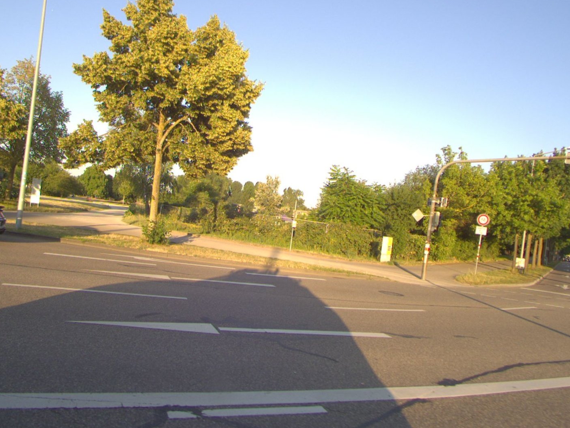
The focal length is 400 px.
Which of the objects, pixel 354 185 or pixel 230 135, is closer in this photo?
pixel 230 135

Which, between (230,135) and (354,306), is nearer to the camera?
(354,306)

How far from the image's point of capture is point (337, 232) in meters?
27.1

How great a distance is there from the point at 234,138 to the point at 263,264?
4.81m

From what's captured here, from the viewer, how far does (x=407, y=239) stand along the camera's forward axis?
29952 millimetres

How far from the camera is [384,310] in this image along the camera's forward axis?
31.0 ft

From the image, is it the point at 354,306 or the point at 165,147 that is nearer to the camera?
the point at 354,306

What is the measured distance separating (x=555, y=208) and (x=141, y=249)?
2698cm

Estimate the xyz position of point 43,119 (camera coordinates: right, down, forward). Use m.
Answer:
(-14.14, -5.35, 22.62)

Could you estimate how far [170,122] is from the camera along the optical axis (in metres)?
17.0

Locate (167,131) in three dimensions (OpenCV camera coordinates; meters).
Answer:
(-5.37, -3.63, 18.04)

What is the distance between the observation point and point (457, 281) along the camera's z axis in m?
20.6

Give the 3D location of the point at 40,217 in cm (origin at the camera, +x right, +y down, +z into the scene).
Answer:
(-1331, 20, 2093)

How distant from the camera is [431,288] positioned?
1611 centimetres

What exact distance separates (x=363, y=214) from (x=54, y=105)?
21.0m

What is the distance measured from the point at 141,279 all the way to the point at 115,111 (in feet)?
34.2

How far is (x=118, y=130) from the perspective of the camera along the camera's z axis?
1628cm

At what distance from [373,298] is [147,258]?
7.16 meters

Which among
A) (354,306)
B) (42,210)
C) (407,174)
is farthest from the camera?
(407,174)

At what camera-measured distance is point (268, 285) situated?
1057 centimetres

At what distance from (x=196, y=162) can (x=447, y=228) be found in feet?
71.8

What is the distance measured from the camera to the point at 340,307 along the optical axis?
29.2 feet

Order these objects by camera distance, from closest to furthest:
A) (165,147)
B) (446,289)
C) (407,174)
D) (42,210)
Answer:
(446,289) → (165,147) → (42,210) → (407,174)
